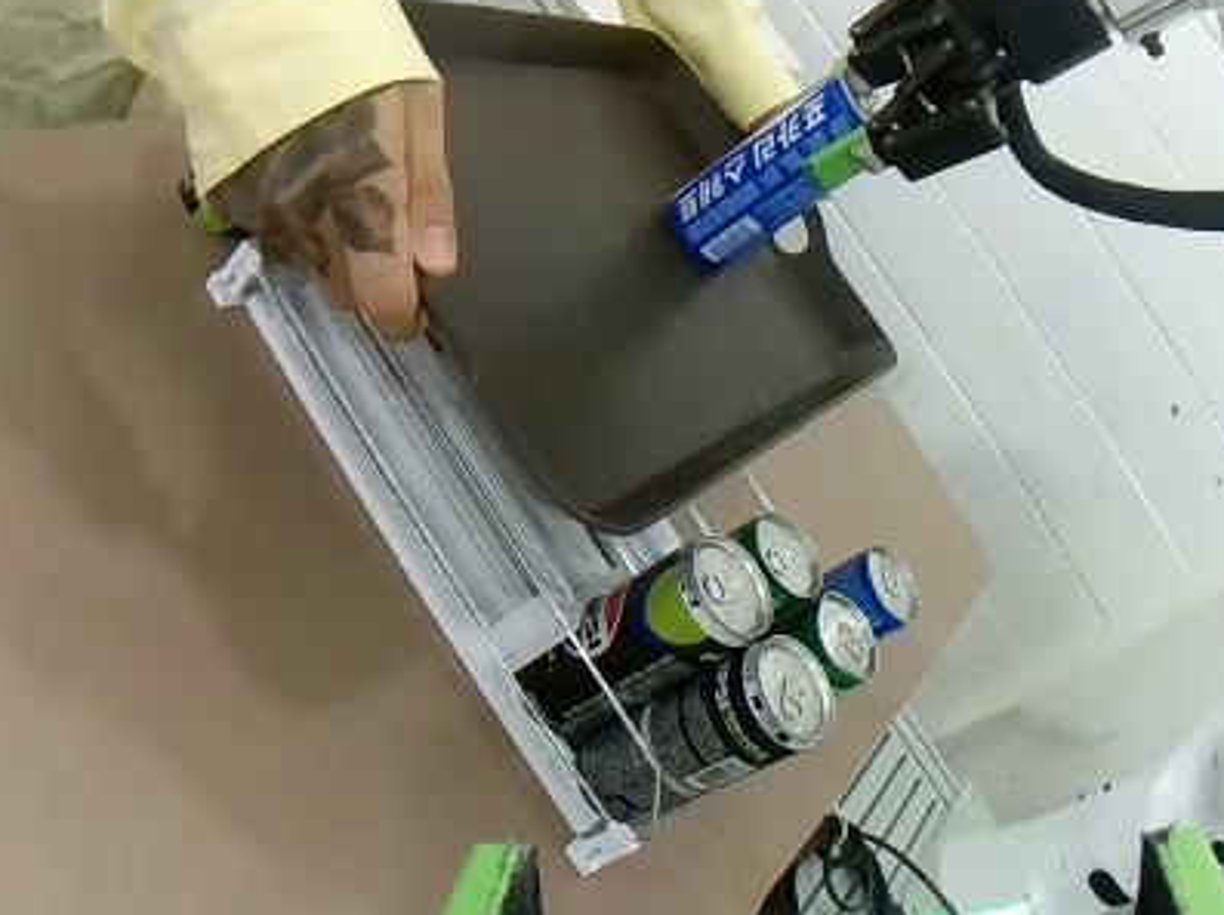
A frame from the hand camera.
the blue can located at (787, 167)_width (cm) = 5.0
